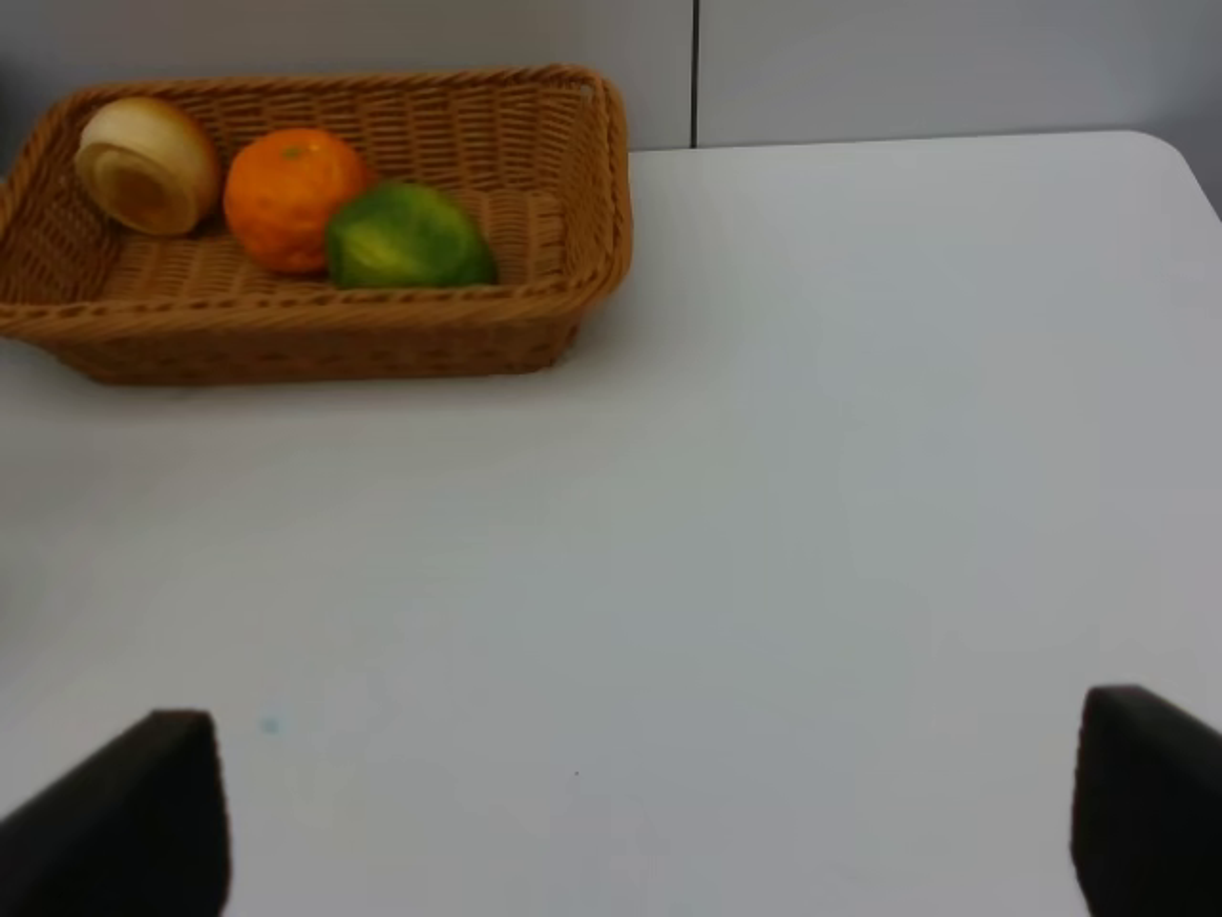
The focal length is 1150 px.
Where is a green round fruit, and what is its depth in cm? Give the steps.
Location: (405, 234)
Opposite edges: (326, 236), (479, 232)
Span in the image = sqrt((479 - 326)**2 + (236 - 232)**2) = 153 px
Real span ~ 6.8 cm
Depth = focal length * real span / span in the image = 1150 * 6.8 / 153 = 51.1 cm
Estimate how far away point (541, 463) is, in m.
0.508
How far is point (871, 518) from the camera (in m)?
0.479
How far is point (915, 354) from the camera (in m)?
0.546
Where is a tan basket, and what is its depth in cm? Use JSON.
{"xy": [138, 310], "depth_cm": 48.7}
